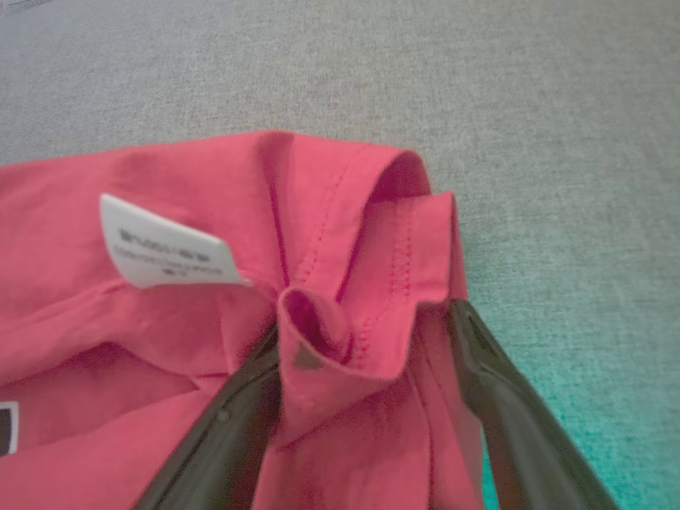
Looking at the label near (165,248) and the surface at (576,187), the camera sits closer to the label near (165,248).
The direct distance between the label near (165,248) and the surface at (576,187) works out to 4.7 inches.
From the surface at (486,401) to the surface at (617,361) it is 1.8 inches.
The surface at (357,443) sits 3.2 inches from the camera.
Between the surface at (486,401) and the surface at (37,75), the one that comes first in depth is the surface at (486,401).
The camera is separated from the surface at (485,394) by 2.8 inches.
